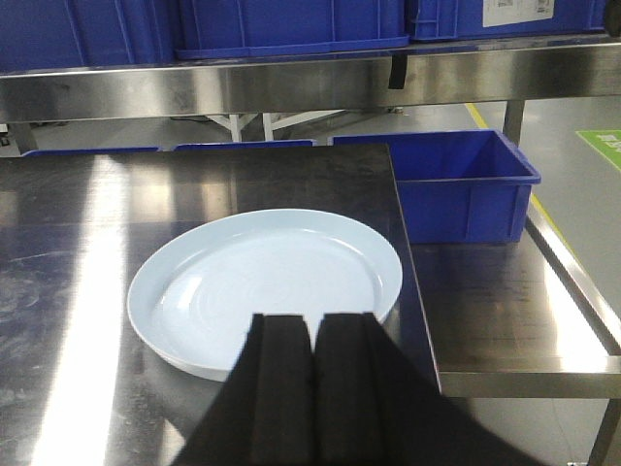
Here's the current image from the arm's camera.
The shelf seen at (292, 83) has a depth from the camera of 0.58 metres.
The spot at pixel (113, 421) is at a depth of 0.25 metres.
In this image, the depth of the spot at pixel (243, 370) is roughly 0.09 metres.
